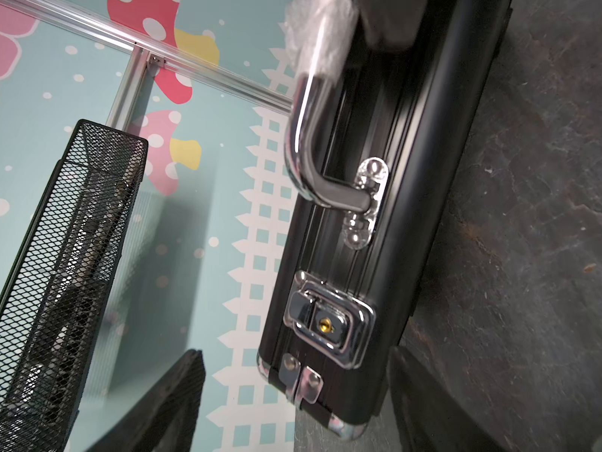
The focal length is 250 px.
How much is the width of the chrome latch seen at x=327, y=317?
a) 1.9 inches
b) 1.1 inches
b) 1.1 inches

